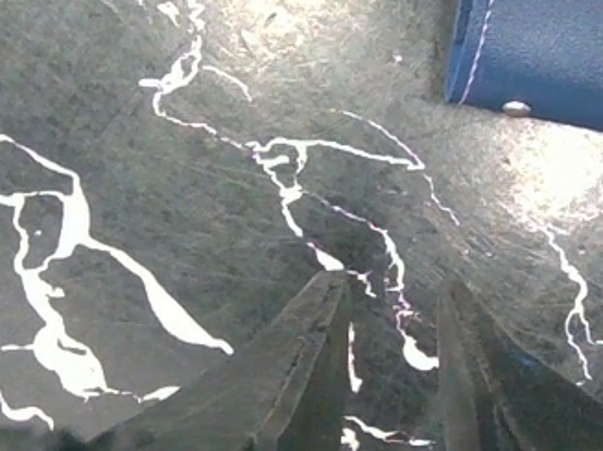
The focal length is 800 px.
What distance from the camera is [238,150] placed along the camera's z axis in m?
0.194

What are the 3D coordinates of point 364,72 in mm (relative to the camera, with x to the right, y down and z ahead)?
(15, -36, 188)

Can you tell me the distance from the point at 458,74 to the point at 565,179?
4.1 centimetres

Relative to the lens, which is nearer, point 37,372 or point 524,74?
point 524,74

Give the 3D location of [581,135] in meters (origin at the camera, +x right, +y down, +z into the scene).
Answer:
(0.068, -0.022, 0.187)

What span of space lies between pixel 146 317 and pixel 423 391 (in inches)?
2.79

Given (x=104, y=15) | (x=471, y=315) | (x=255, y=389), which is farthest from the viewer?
(x=104, y=15)

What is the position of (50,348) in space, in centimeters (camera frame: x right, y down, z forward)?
(-6.1, 3.0, 20.5)

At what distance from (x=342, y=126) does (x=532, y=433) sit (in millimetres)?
125

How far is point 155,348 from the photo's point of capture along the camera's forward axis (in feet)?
0.667

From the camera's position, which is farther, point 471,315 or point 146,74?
point 146,74

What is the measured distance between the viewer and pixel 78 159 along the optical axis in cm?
19.7

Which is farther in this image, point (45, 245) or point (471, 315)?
point (45, 245)

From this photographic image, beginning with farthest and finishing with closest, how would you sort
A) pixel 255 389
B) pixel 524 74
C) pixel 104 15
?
pixel 104 15, pixel 524 74, pixel 255 389

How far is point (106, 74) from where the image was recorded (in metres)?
0.193

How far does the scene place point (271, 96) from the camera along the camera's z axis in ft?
0.627

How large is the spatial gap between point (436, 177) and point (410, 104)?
1.9 cm

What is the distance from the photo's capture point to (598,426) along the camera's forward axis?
0.077m

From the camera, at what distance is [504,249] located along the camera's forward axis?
0.193 m

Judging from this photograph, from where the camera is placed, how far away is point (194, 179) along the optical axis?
19.6 cm

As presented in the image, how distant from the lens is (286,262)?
0.197 m

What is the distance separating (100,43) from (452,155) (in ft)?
0.286

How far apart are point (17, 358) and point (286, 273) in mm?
70
